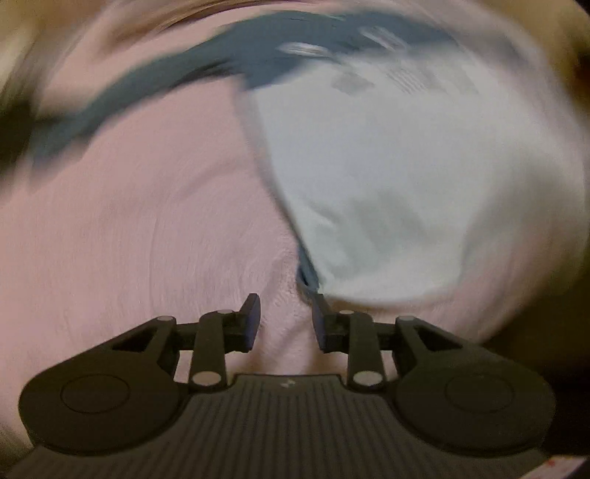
point x=228, y=233/point x=226, y=21 farther from lens: point x=226, y=21
farthest of point x=405, y=339 and point x=97, y=219: point x=97, y=219
point x=176, y=287 depth from viewpoint (millimeters): 239
point x=86, y=321 camera depth (millimeters): 227
distance from camera to point x=66, y=270 (millimeters): 255
